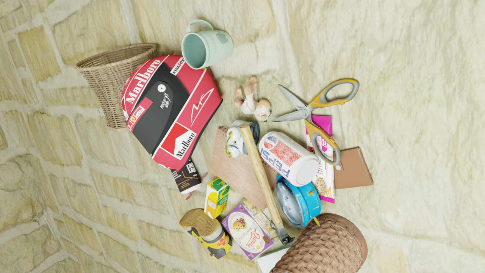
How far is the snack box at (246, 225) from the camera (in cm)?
101.2
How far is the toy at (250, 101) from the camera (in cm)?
81.1
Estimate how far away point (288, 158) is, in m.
0.741
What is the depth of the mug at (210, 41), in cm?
81.6
